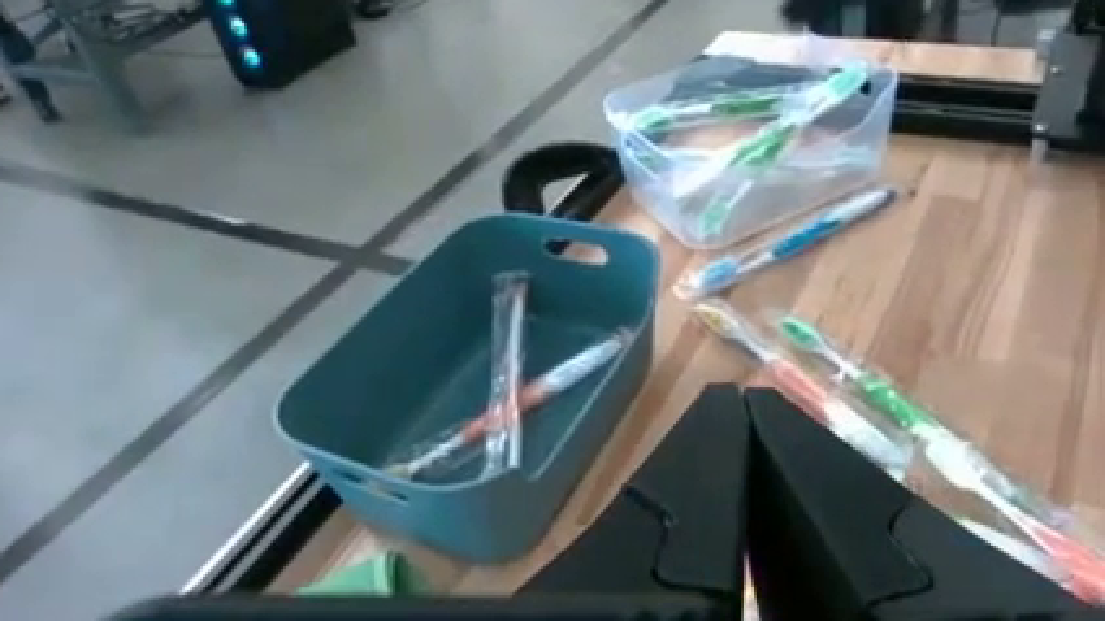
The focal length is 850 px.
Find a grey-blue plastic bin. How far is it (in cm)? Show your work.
Position in the image: (393, 388)
Edge pixels: (360, 518), (641, 237)
Size in pixels = sqrt((641 - 360)^2 + (518 - 237)^2) = 397 px
True size ≈ 21.7 cm
Depth = focal length * true size / size in pixels = 850 * 21.7 / 397 = 46.5 cm
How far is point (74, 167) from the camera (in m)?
2.955
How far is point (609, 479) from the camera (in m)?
0.461
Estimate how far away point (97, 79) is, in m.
3.012
